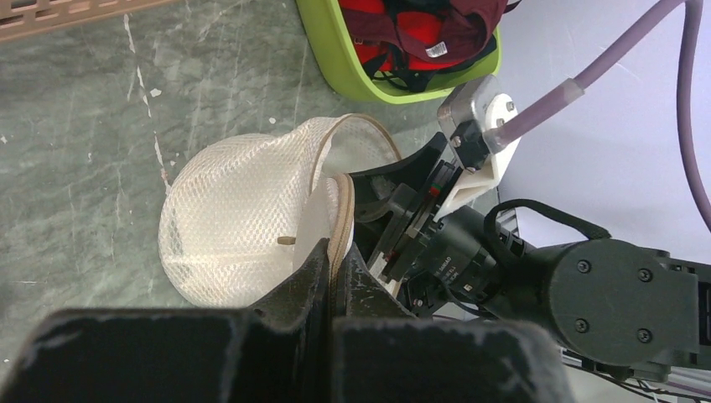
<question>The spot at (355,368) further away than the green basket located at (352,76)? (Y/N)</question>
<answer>N.</answer>
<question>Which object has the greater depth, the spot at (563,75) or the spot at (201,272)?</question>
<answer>The spot at (563,75).</answer>
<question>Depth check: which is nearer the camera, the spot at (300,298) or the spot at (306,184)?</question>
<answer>The spot at (300,298).</answer>
